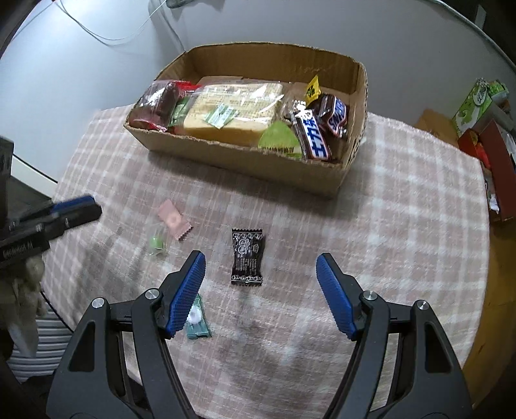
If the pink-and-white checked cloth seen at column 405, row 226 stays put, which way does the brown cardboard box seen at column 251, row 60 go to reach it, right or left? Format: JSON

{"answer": "right"}

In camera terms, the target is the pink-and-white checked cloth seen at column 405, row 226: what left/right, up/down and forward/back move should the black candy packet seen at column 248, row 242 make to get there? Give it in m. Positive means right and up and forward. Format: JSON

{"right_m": 0.160, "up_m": 0.012, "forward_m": -0.015}

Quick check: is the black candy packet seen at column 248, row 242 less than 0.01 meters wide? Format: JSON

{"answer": false}

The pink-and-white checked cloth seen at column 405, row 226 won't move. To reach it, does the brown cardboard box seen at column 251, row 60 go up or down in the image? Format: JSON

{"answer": "down"}

